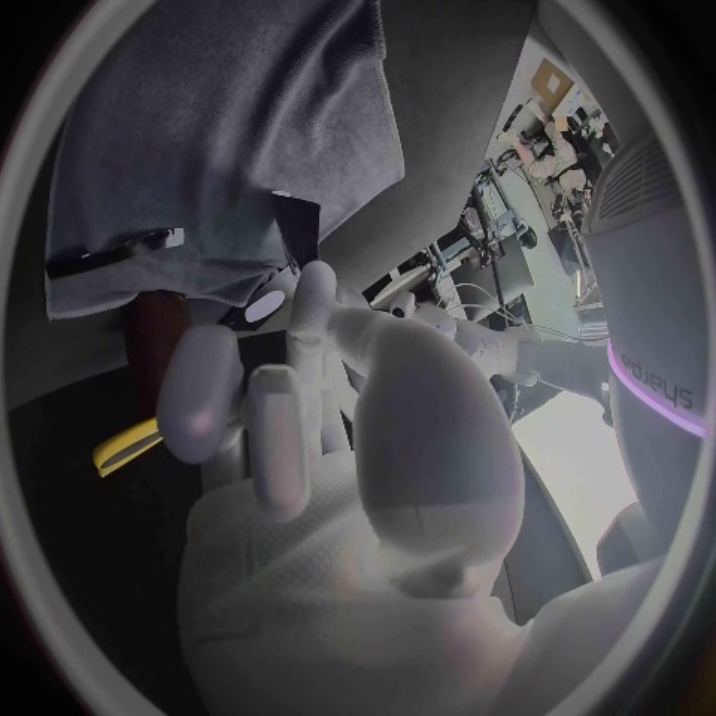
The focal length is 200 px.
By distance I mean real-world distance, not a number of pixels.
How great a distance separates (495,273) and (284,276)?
782 millimetres

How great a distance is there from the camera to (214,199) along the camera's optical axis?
125 millimetres

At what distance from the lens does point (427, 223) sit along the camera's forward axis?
432 millimetres

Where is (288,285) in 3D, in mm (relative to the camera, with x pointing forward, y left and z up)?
(345, 118, 106)

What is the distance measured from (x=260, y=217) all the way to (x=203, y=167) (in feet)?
0.277

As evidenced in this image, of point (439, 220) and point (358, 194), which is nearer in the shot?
point (358, 194)

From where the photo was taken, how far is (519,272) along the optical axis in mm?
1051

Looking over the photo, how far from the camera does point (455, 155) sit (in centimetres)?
22.9

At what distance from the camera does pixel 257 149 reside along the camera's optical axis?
0.360 ft

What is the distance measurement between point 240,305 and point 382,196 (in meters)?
0.246

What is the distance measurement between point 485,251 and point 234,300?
2.823 ft

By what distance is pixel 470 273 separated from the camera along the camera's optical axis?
4.062 feet

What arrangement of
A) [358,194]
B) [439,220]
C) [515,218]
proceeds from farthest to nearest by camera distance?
1. [515,218]
2. [439,220]
3. [358,194]

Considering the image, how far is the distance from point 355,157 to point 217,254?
172 millimetres

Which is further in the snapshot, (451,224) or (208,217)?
(451,224)

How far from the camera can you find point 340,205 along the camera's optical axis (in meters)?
0.234

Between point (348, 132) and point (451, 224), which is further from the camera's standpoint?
point (451, 224)

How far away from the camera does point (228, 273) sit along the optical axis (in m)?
0.209

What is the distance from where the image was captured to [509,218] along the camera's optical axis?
3.084ft

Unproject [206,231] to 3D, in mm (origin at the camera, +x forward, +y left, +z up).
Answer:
(146, 140, 96)

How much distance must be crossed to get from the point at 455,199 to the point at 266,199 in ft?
1.359

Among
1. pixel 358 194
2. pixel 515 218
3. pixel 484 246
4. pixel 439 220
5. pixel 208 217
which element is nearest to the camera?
pixel 208 217

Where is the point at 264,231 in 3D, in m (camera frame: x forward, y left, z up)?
(0.200, 0.102, 0.116)
